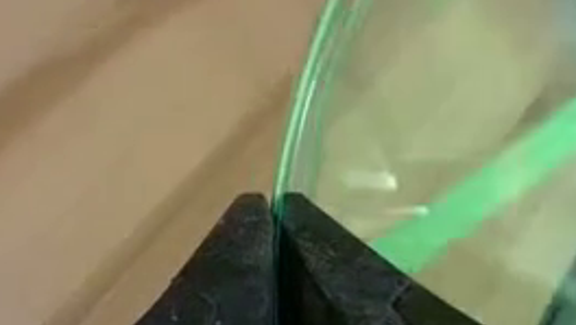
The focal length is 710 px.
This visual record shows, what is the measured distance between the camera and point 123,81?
6.24 inches

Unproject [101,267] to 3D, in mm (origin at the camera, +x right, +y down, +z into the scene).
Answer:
(-43, 24, 161)

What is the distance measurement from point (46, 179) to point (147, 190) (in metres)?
0.027

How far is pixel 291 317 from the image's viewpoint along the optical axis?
3.51 inches

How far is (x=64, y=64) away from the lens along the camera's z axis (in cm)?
14.7

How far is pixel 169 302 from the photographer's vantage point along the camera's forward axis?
0.071 metres

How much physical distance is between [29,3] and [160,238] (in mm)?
65

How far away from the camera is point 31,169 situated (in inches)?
5.73

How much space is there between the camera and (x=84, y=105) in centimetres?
15.2

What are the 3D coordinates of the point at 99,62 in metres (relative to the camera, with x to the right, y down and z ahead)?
(-0.042, -0.022, 0.153)

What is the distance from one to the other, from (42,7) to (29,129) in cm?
2.6

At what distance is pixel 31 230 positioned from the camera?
14.8 cm

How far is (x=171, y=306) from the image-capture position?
71 mm

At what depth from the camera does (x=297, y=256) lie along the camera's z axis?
8.5cm

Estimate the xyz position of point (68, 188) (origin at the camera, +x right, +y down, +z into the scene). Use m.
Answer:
(-0.048, 0.006, 0.152)
